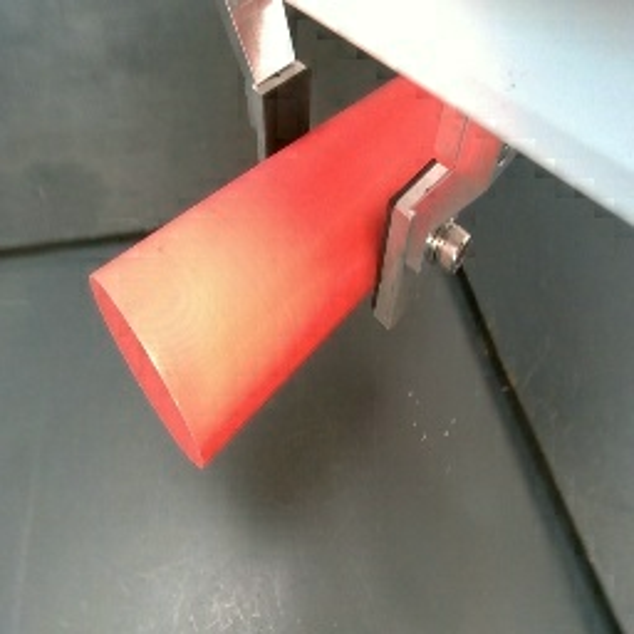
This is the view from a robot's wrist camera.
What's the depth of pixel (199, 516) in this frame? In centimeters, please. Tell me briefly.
I'd estimate 18.3cm.
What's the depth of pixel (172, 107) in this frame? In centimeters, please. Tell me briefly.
I'd estimate 24.1cm.
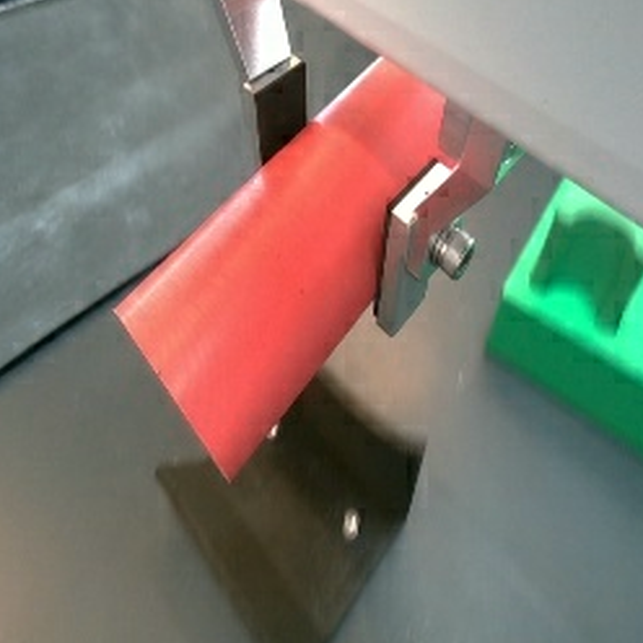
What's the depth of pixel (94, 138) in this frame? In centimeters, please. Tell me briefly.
I'd estimate 37.6cm.
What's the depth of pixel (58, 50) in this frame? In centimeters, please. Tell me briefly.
I'd estimate 36.9cm.
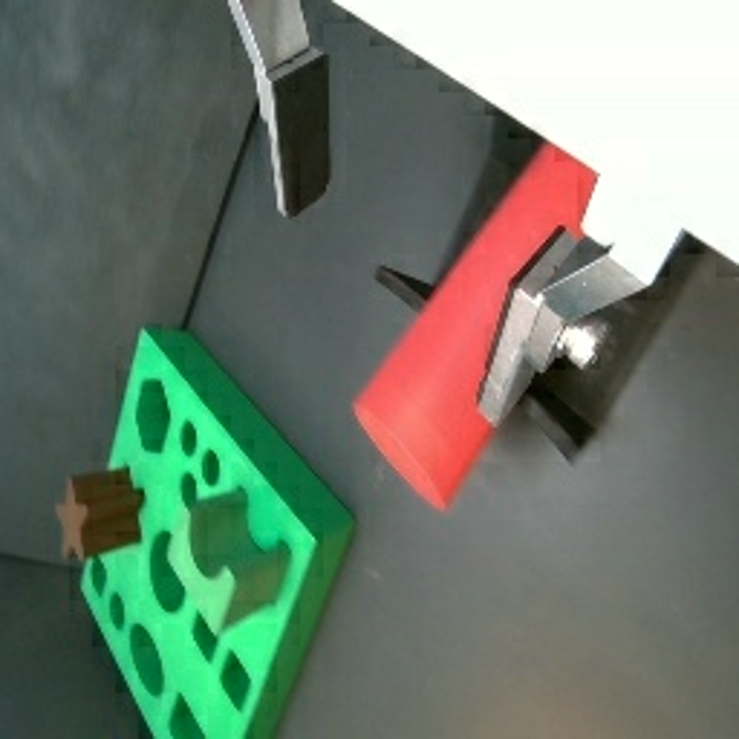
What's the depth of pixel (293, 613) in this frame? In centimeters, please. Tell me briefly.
I'd estimate 31.5cm.
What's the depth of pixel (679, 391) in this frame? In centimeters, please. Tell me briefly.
I'd estimate 23.2cm.
